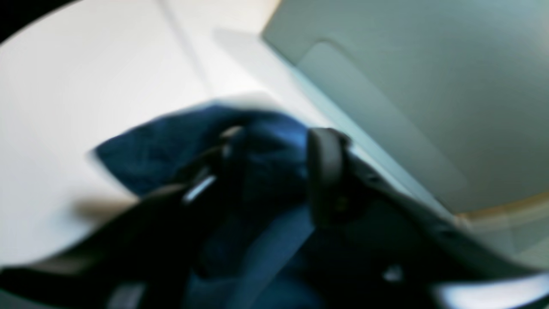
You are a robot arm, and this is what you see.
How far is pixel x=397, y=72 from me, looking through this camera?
Estimated at 495 mm.
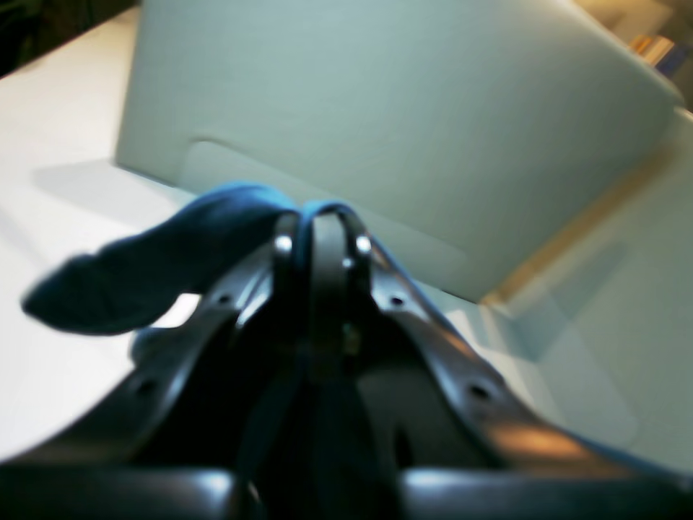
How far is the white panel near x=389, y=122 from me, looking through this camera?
Estimated at 606 mm.
